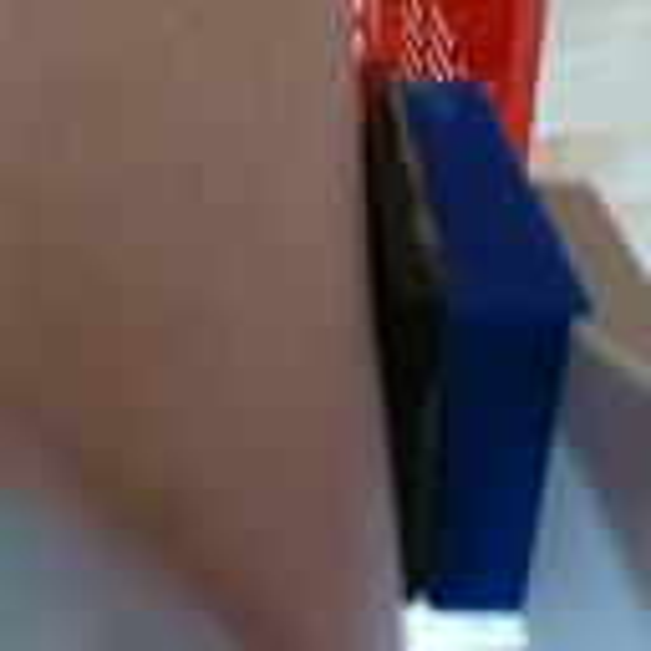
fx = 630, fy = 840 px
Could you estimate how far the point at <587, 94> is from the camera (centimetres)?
33.7 cm
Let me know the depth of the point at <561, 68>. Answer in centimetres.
33.0 cm
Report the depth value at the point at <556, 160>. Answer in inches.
14.0 in
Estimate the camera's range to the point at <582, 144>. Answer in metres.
0.351 m
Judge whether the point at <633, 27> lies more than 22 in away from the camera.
nope
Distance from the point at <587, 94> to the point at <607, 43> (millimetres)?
21 mm
